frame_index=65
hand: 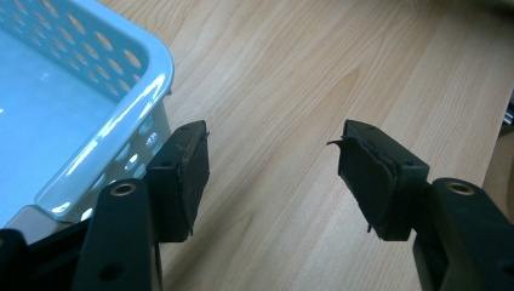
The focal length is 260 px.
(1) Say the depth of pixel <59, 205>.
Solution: 7.1 centimetres
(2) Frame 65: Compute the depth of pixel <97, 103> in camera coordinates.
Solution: 16.8 centimetres
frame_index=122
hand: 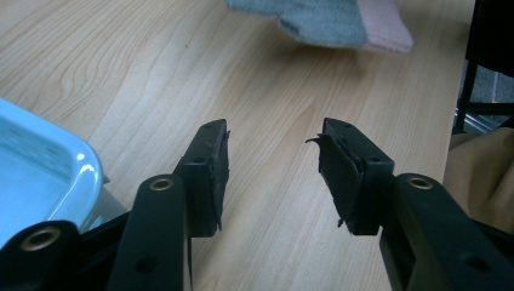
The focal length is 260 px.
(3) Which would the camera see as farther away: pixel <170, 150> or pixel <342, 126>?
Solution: Pixel <170, 150>
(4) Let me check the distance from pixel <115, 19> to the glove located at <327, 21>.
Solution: 16.6 centimetres
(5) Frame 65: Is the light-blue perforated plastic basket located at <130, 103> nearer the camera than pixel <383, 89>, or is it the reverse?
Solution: The light-blue perforated plastic basket located at <130, 103>
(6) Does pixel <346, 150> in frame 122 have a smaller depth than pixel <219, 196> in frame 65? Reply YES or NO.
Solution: YES
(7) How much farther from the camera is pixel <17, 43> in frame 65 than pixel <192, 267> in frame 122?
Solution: 2.5 centimetres
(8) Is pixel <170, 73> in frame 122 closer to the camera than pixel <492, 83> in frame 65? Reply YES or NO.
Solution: YES
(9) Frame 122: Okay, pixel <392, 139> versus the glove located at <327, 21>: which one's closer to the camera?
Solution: The glove located at <327, 21>
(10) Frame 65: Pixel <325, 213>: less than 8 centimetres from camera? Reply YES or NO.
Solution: NO
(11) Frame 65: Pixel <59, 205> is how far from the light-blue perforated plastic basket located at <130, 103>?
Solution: 3.6 centimetres
